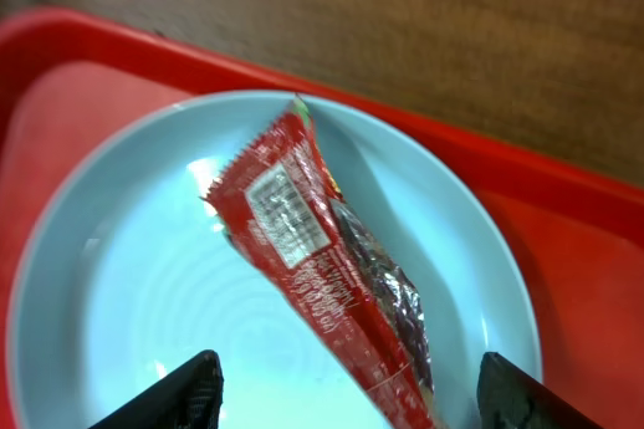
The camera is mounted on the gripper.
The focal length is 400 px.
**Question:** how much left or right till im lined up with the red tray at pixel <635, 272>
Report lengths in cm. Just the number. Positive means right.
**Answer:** 9.7

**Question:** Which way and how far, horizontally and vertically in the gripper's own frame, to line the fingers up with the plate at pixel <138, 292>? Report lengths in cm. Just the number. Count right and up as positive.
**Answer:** (-8.4, -2.0)

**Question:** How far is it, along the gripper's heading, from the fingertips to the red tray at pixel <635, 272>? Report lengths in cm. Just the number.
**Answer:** 4.6

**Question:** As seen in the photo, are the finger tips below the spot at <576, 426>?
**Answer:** no

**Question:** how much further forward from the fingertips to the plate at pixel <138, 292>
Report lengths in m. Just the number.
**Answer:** 0.061

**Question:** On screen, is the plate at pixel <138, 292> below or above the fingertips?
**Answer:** above

